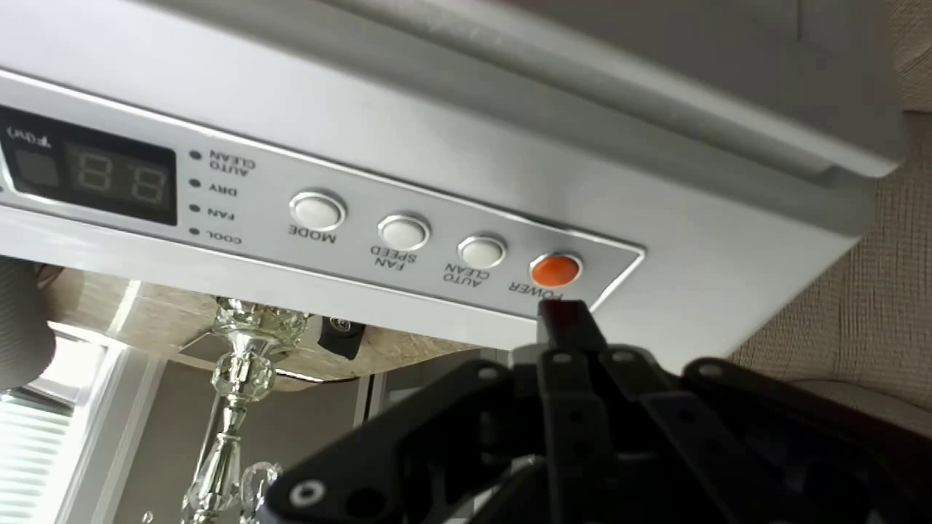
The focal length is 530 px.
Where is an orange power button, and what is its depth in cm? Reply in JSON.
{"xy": [556, 270], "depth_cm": 17.5}
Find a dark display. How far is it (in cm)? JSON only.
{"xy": [90, 170], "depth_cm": 13.9}
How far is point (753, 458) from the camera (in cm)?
8.6
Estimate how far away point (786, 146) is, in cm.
15.9
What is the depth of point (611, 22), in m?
0.134
